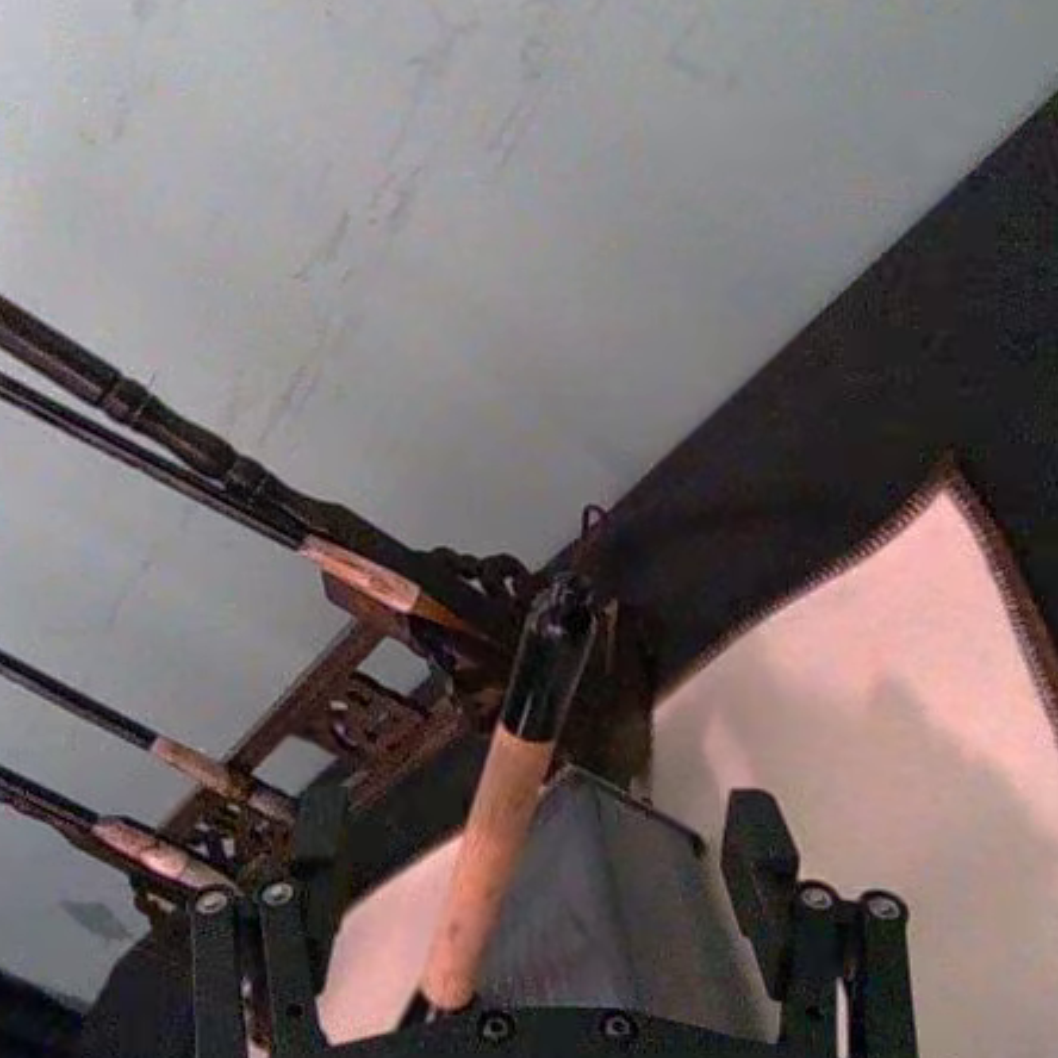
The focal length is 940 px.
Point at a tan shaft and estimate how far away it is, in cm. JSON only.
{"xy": [513, 775], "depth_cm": 20.0}
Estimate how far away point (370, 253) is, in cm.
40.8
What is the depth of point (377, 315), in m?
0.43
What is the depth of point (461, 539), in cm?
50.6
